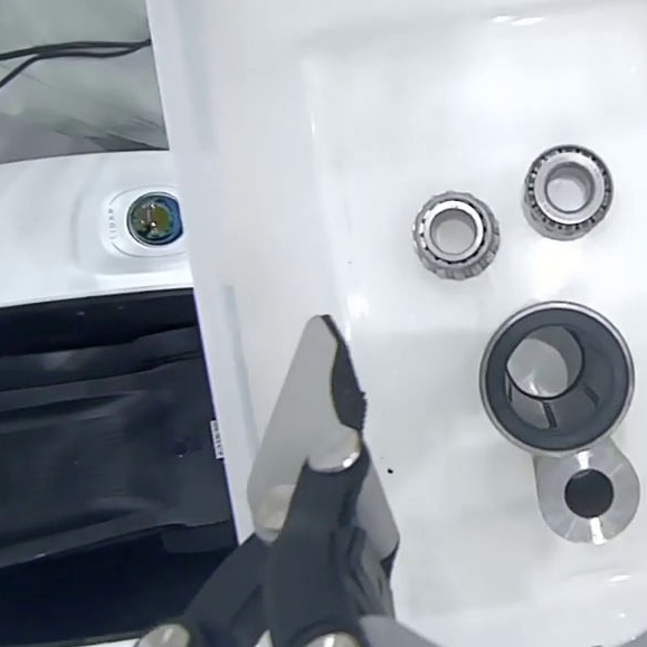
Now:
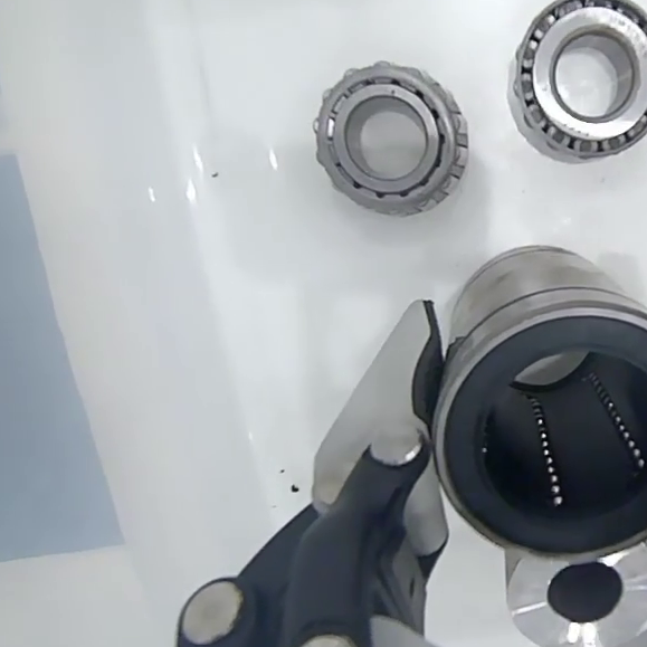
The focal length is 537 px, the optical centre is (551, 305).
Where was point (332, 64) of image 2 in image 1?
[421, 194]
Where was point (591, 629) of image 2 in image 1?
[596, 522]
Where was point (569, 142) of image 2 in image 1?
[558, 226]
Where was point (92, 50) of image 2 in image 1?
[285, 196]
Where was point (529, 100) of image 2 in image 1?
[533, 204]
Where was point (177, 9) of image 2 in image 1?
[334, 172]
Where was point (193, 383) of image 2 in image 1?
hidden
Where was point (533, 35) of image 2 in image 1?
[533, 170]
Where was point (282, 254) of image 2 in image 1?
[388, 308]
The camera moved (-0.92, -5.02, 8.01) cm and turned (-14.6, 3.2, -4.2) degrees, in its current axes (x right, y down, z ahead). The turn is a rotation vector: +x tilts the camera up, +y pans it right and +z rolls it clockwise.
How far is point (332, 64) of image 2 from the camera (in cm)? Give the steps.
In image 1: (421, 194)
Lens distortion: small
Without the rotation = (421, 194) rotated by (14.6, -3.2, 4.2) degrees = (389, 25)
Parallax in x = 389 − 332 = 57 px
Pixels from centre = 389 − 551 = -162 px
Depth = (focal length × move right − pixels from centre × move ahead) ÷ parallax = (537 × (-0.92) − (-162) × 8.01) ÷ 57 = (-494.04 − (-1297.62)) ÷ 57 = 803.58 ÷ 57 = 14.1 cm
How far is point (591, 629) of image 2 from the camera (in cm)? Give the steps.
In image 1: (596, 522)
Lens distortion: too large to triangulate
Estimated depth ≈ 12.8 cm
